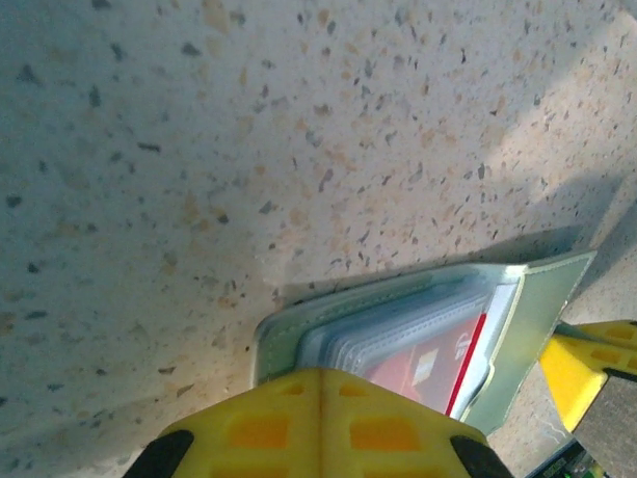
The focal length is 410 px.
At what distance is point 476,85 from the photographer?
0.097 meters

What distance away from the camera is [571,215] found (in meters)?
0.165

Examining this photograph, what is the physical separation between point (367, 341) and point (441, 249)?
40mm

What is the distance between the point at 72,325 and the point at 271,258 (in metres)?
0.037

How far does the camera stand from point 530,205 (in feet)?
0.458

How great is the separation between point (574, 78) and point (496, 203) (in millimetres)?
43

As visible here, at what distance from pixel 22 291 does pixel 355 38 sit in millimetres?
68

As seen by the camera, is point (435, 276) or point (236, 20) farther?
point (435, 276)

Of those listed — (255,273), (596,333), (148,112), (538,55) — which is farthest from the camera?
(596,333)

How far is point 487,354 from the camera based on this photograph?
150 millimetres

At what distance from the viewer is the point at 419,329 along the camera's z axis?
10.5 cm

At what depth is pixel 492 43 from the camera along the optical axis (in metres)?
0.094

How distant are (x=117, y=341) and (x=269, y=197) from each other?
37 millimetres

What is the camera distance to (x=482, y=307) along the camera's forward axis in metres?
0.129

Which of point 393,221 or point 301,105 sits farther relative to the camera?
point 393,221

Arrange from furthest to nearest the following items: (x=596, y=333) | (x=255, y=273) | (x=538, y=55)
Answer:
1. (x=596, y=333)
2. (x=538, y=55)
3. (x=255, y=273)

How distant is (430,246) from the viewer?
114 millimetres

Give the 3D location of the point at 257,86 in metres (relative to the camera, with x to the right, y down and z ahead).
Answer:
(-0.010, -0.025, 0.065)

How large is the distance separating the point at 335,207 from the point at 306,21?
3.6cm

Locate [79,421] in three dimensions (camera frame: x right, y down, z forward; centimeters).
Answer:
(-4.3, 3.3, 7.2)

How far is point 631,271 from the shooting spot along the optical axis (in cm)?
26.5

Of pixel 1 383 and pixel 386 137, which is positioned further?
pixel 386 137

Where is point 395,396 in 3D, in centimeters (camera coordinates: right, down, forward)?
(1.4, 3.0, 7.6)
